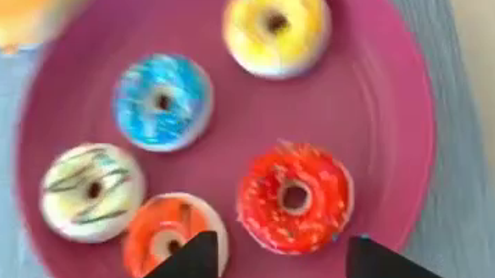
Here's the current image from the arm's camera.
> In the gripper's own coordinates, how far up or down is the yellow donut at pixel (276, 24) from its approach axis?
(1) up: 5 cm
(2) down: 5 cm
1
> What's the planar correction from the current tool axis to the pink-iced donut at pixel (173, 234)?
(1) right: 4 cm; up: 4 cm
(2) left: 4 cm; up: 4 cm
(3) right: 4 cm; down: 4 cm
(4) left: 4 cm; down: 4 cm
4
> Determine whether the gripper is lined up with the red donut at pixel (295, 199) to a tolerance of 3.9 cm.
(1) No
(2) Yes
2
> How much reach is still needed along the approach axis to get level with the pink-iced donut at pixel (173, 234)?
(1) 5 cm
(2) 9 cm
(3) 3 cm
2
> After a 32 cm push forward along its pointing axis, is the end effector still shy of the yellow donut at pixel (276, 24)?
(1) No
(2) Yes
1
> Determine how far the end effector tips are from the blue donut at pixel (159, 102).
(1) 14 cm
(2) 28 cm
1
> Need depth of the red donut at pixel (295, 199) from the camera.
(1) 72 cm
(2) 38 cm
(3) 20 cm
3
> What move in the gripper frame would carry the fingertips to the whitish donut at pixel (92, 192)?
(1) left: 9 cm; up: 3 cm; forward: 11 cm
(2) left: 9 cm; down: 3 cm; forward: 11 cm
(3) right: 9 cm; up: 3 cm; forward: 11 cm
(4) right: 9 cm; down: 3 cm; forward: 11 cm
2
